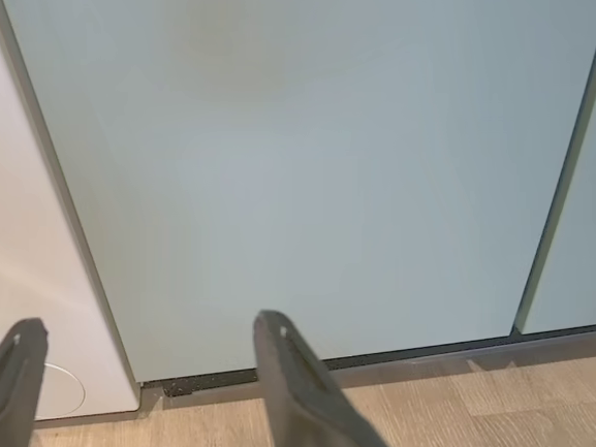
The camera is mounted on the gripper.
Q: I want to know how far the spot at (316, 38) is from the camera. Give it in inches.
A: From the lens, the spot at (316, 38) is about 14.7 inches away.
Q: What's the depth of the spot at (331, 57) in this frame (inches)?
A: The spot at (331, 57) has a depth from the camera of 15.1 inches.
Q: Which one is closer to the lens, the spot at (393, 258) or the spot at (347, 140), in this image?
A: Depth-wise, of the spot at (393, 258) and the spot at (347, 140), the nearer is the spot at (347, 140).
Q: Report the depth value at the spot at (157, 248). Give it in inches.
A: From where the picture was taken, the spot at (157, 248) is about 17.3 inches away.
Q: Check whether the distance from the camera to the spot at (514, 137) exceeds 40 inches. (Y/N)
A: N
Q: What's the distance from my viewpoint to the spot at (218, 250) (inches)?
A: The spot at (218, 250) sits 17.9 inches from the camera.
